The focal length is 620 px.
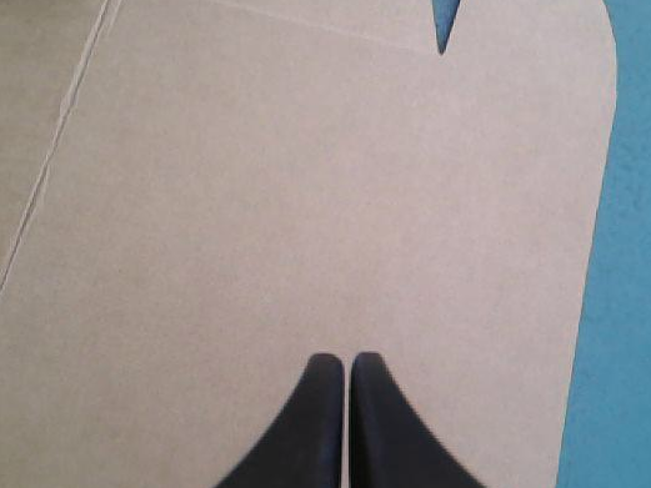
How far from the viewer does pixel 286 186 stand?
1.060 ft

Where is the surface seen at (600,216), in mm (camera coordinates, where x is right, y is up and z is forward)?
(148, 15, 331)

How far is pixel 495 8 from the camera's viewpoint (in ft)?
1.164

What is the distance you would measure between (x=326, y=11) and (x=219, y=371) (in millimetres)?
205

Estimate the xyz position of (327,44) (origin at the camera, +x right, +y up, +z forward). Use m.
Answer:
(0.001, 0.111, 0.343)

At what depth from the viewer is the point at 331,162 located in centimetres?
32.8

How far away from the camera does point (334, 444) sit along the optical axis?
0.088 meters

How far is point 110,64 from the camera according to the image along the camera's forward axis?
330 mm

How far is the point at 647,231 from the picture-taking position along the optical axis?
331mm

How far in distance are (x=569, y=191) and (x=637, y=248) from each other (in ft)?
0.153

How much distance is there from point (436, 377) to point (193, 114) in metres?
0.185

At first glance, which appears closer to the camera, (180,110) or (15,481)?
(15,481)

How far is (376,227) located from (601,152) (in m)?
0.134

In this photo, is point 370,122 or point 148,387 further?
point 370,122

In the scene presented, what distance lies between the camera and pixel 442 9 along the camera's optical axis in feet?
1.155

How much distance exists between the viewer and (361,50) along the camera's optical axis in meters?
0.343

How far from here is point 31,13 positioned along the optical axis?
0.334 m

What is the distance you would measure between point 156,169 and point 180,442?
0.136 meters

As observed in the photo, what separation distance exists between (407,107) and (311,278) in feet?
0.358

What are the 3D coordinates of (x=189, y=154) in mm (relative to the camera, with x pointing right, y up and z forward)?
(-71, 47, 323)
